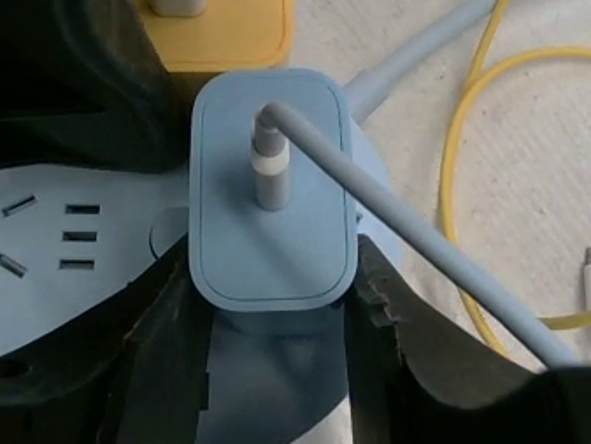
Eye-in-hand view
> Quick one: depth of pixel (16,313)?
Around 14.7 cm.
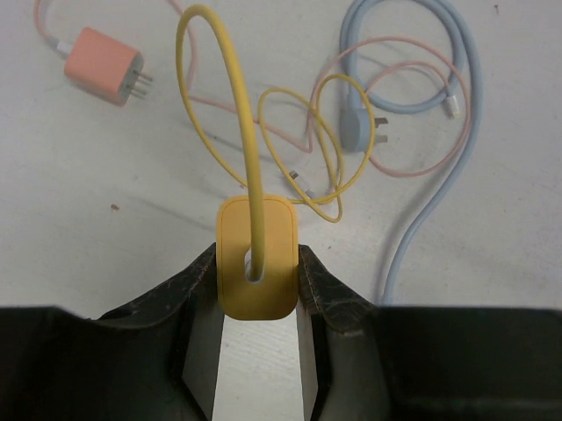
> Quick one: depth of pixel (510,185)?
Around 33.6 cm.
